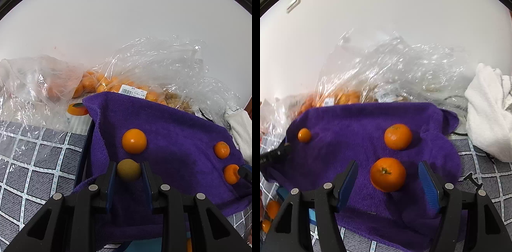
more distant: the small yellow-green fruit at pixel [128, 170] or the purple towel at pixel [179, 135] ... the purple towel
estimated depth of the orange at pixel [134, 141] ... 149 mm
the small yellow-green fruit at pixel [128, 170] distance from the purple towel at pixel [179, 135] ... 155 mm
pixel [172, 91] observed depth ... 285 mm
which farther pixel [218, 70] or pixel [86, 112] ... pixel [218, 70]
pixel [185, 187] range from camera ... 140 mm
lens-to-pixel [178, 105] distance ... 261 mm
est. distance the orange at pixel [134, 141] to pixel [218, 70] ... 416 mm
